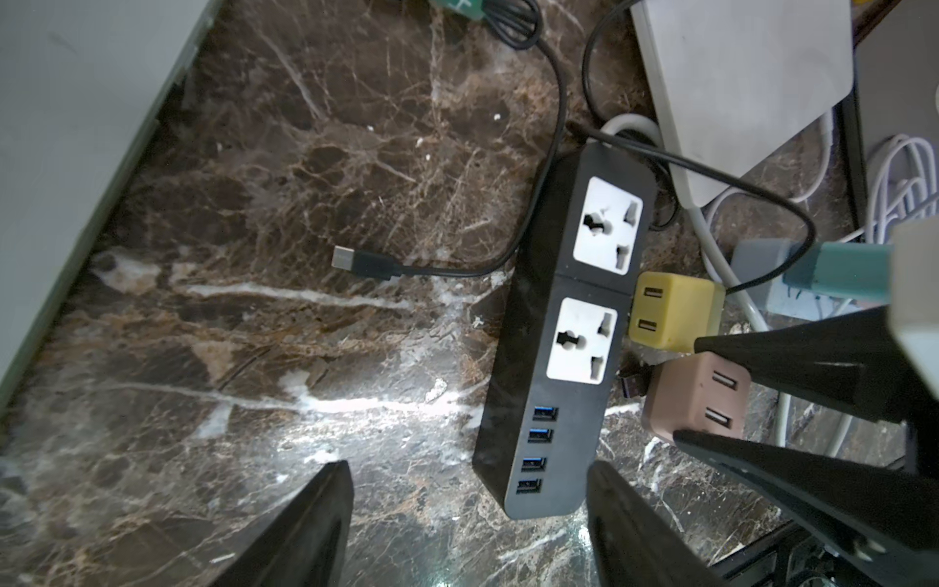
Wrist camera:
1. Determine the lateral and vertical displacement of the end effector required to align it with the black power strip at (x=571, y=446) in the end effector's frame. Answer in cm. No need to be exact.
It's 5 centimeters to the right and 4 centimeters down.
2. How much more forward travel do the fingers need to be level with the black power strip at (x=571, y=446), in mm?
Something like 43 millimeters.
